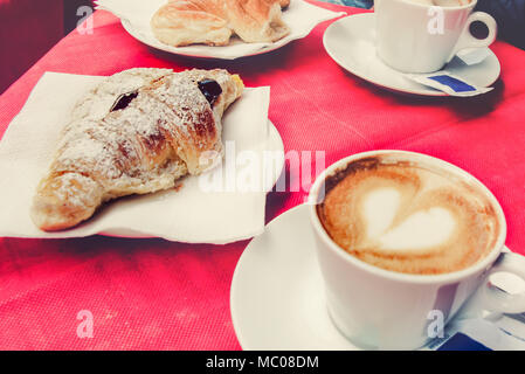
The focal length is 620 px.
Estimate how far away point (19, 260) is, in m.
0.336
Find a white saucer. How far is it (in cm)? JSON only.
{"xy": [298, 291], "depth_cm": 30.7}
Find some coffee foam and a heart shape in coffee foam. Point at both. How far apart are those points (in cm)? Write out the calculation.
Coffee foam: at (408, 217), depth ~ 28.2 cm
Heart shape in coffee foam: at (405, 222), depth ~ 28.0 cm
Gap across the image ~ 0.3 cm
Depth gap = 28.2 - 28.0 = 0.2 cm
Distance = sqrt(gap across the image**2 + depth gap**2) = sqrt(0.3**2 + 0.2**2) = 0.4 cm
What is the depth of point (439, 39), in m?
0.465
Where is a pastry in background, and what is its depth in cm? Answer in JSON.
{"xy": [135, 139], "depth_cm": 37.4}
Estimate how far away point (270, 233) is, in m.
0.323
